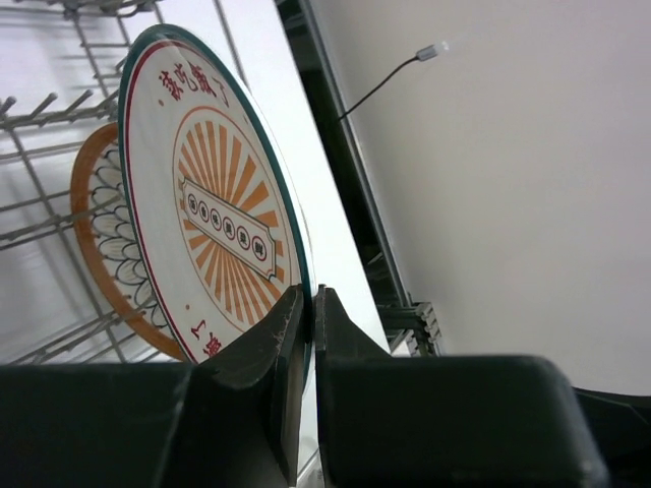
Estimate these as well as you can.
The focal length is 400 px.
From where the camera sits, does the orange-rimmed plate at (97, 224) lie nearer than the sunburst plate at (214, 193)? no
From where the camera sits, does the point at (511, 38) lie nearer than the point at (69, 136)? no
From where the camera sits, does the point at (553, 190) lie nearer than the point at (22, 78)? no
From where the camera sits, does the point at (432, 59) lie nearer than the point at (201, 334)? no
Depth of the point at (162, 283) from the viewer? 253 mm
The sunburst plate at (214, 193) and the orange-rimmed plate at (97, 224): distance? 224 mm
